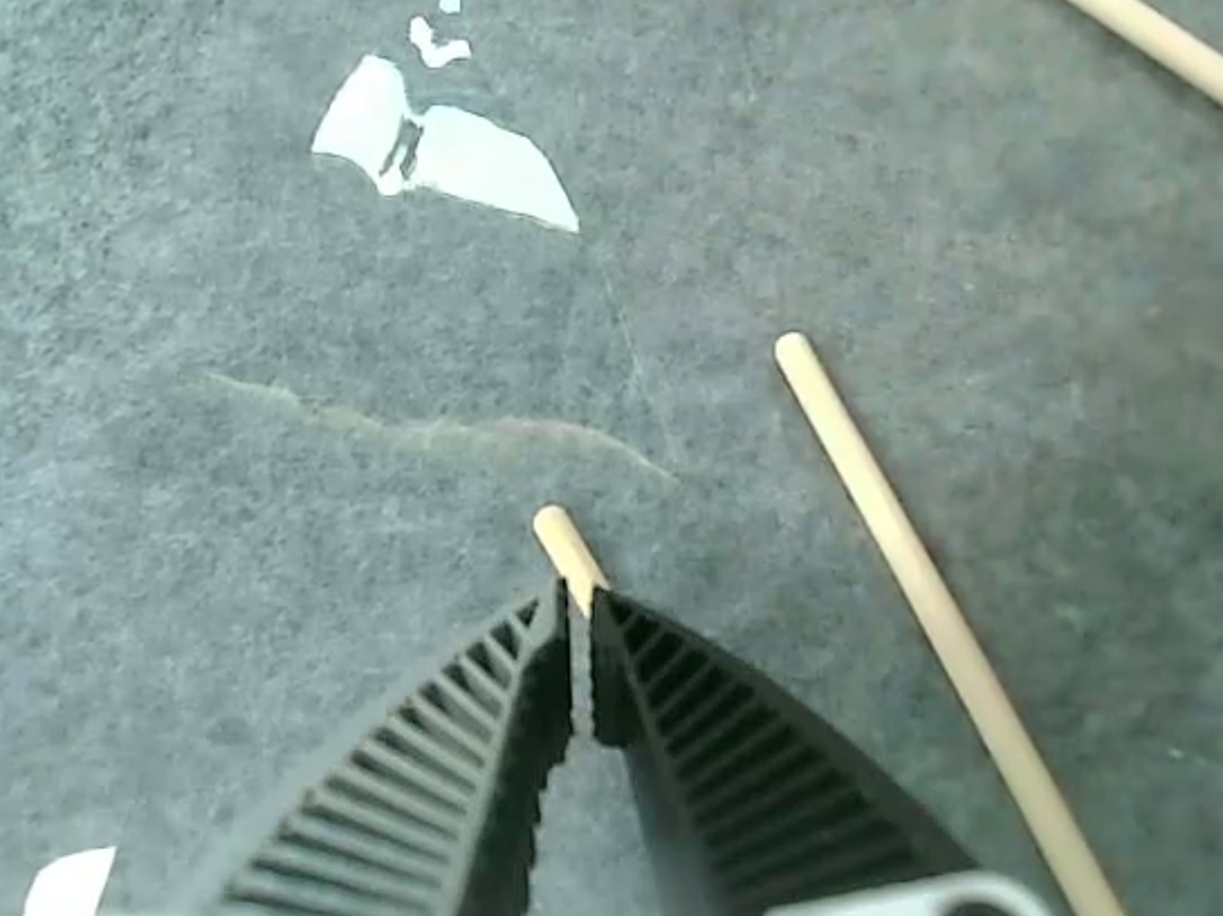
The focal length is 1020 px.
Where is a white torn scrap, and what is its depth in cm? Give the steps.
Location: (447, 151)
Endpoints: (333, 98), (570, 231)
Size in pixels = sqrt((570 - 333)^2 + (231 - 98)^2) = 272 px
Real size: about 4.8 cm
Distance from the camera = focal length * real size / size in pixels = 1020 * 4.8 / 272 = 18.0 cm
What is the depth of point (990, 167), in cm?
16.3
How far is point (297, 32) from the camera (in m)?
0.18
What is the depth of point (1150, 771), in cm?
14.5
